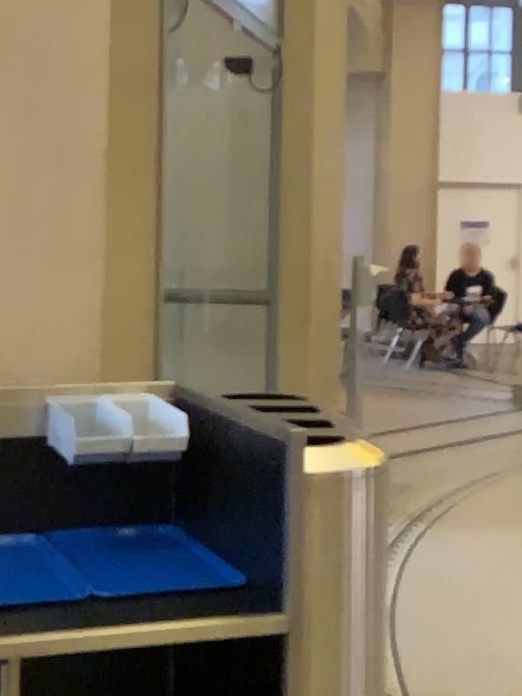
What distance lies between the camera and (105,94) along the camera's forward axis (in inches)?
135

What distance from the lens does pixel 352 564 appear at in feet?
11.2

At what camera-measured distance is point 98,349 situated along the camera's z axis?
3499mm

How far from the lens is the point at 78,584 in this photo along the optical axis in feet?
9.22

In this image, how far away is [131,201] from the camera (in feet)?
11.7

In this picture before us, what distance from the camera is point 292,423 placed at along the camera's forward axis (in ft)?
12.0

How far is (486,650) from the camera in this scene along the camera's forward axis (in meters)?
5.10
